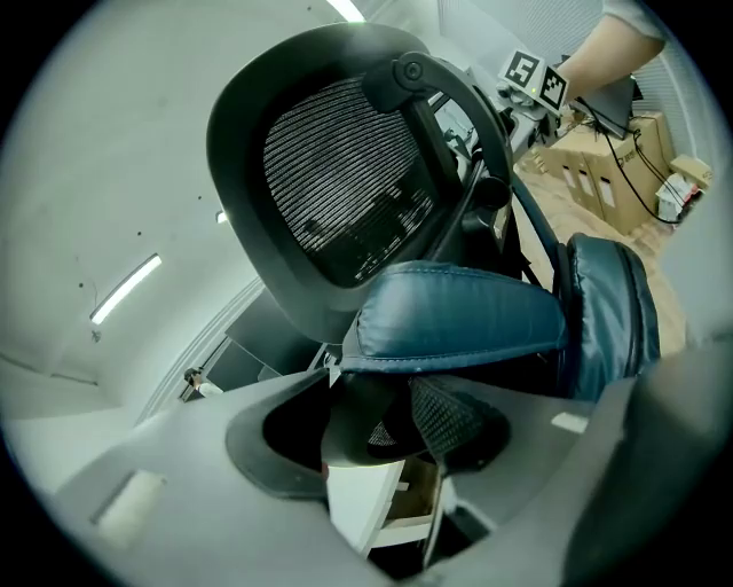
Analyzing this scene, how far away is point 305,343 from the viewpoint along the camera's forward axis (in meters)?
0.570

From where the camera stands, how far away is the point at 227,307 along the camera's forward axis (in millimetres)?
2439

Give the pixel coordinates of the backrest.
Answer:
(345, 185)

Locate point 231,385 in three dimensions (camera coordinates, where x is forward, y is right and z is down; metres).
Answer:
(0.637, -0.650, 0.454)

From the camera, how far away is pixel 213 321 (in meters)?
2.224

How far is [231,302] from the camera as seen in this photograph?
2.511m

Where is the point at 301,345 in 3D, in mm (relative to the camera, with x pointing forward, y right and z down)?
(559, -229, 189)

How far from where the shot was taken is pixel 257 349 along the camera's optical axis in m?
0.473

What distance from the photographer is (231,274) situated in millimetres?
2588

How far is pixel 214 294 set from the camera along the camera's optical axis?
2.307 m

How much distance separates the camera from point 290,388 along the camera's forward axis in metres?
0.062
